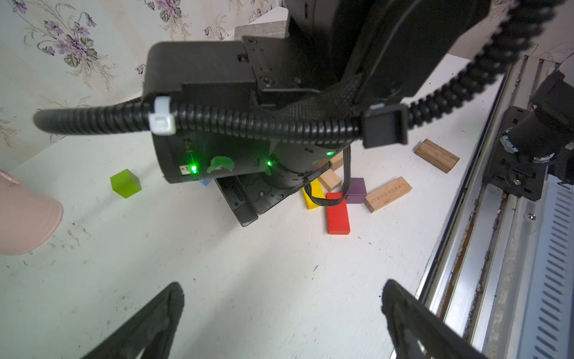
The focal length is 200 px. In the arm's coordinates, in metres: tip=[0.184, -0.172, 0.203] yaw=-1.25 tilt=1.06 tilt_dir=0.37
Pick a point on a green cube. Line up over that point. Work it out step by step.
Green cube: pixel (126, 186)
Where the gripper would land: (296, 309)
Error right in the image ≈ -0.282 m
Error up in the image ≈ 0.165 m
Image right, in the arm's axes = (cos(yaw), sin(yaw)) = (cos(-1.25), sin(-1.25)) = (0.315, -0.949)
Image up, in the arm's axes = (-sin(yaw), cos(yaw)) = (0.949, 0.315)
Move = error right * image right + error up * image up = -0.282 * (0.315, -0.949) + 0.165 * (0.949, 0.315) = (0.068, 0.320) m
Target = tip + move = (0.184, -0.172) + (0.068, 0.320) = (0.252, 0.148) m
Length of the move = sqrt(0.068^2 + 0.320^2) = 0.327 m
Already lined up (within 0.02 m)? 0.327 >= 0.02, so no
